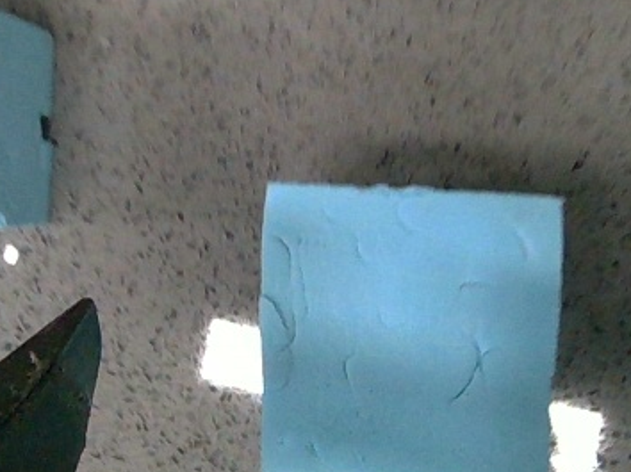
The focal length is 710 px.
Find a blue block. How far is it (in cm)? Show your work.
Location: (412, 301)
Edges: (262, 336), (554, 352)
Apparent span = √((554 - 262)² + (352 - 336)²) = 292 px
True span ≈ 5.6 cm
Distance from the camera = focal length × true span / apparent span = 710 × 5.6 / 292 = 13.6 cm
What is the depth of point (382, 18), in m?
0.203
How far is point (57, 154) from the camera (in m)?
0.219
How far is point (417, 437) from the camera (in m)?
0.136
